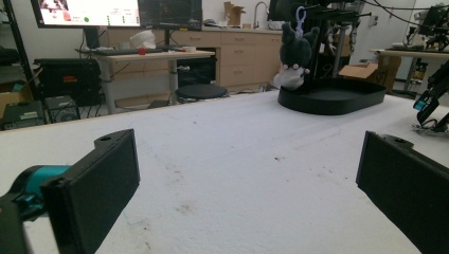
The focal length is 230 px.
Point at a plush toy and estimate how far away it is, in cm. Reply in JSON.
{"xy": [297, 48], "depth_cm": 45.1}
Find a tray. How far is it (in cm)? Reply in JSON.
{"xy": [323, 101], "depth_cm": 41.6}
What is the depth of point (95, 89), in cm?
233.8
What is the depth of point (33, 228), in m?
0.168
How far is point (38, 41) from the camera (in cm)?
237.3
